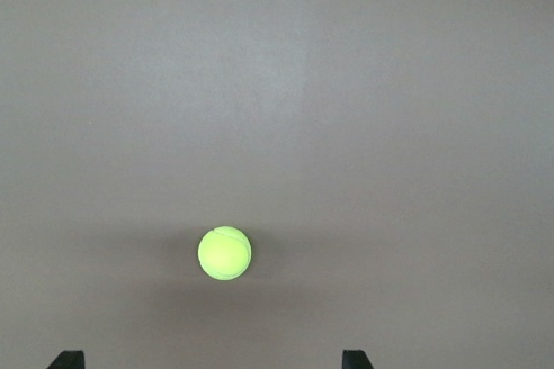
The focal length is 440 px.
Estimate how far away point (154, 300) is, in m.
0.579
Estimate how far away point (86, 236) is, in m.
0.565
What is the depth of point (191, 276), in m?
0.574
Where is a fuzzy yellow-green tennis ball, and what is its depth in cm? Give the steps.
Pixel: (224, 246)
Endpoints: (224, 226), (224, 279)
Span in pixels = 279 - 226 = 53 px
Actual span ≈ 6.2 cm
Depth = focal length · actual span / span in pixels = 440 · 6.2 / 53 = 51.5 cm
